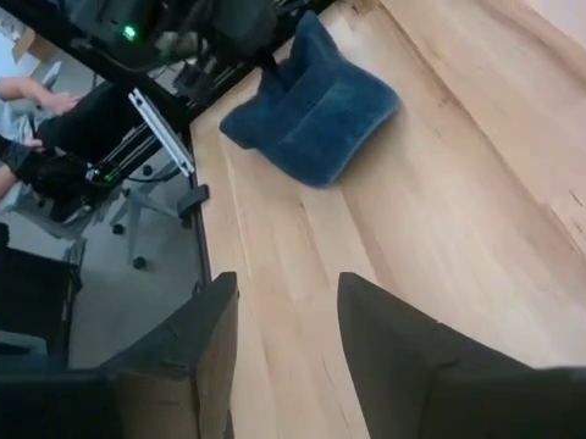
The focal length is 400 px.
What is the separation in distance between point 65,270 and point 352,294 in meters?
2.780

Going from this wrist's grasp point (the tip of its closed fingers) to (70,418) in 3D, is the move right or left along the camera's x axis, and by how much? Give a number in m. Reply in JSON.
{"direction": "left", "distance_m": 0.020}

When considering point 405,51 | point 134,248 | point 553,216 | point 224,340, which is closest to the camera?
point 224,340

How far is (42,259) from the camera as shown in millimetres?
2322

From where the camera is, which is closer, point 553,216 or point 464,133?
point 553,216

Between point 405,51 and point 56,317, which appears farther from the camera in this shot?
point 56,317

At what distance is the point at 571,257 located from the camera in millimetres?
299

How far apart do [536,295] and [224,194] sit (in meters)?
0.375

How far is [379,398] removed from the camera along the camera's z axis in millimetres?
82

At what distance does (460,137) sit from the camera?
1.251 feet

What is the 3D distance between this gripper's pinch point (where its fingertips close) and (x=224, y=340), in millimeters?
35

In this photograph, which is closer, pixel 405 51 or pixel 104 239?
pixel 405 51

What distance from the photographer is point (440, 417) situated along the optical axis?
6.2cm

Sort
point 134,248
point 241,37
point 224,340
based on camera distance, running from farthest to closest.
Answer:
point 134,248 > point 241,37 > point 224,340

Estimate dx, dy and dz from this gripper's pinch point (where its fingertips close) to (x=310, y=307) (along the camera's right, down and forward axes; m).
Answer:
(0.017, 0.069, 0.291)

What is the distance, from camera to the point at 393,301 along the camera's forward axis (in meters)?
0.089

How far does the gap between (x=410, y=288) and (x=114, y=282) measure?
7.105 ft

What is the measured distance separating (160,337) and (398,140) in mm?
388

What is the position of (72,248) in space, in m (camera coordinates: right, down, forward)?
(-1.533, 0.200, 2.608)

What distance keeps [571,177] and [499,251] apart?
0.246 feet

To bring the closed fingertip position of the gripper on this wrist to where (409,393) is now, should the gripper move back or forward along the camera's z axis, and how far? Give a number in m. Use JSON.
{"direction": "back", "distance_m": 0.039}

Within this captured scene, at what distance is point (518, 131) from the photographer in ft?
1.164

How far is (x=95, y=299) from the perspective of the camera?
7.281 feet

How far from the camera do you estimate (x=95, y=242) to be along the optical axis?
2.474 m

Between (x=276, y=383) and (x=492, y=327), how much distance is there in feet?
0.656

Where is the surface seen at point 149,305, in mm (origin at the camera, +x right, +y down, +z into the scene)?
(-718, 430, 1913)

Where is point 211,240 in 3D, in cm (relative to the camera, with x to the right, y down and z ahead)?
(-11.0, 2.9, 52.3)
